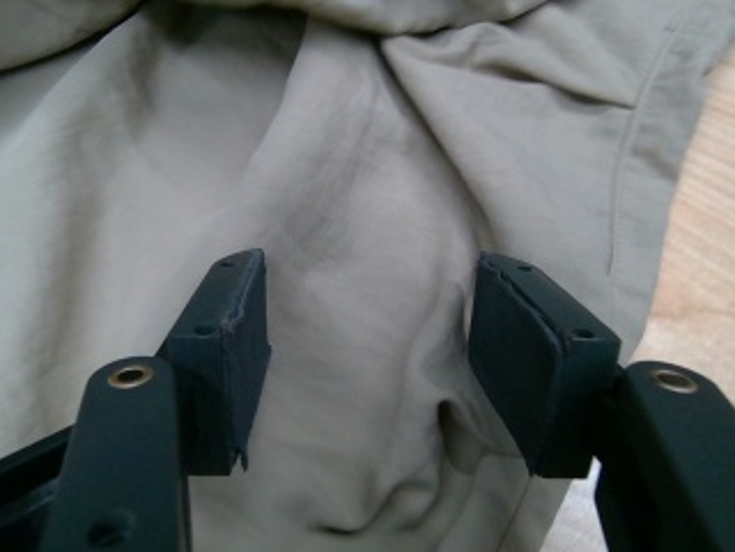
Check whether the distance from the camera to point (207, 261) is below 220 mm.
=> Yes.
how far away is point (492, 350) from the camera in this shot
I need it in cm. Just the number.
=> 8.7
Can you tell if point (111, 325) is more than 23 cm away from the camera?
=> No.
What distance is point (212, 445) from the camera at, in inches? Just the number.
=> 2.8
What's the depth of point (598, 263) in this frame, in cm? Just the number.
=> 10.8
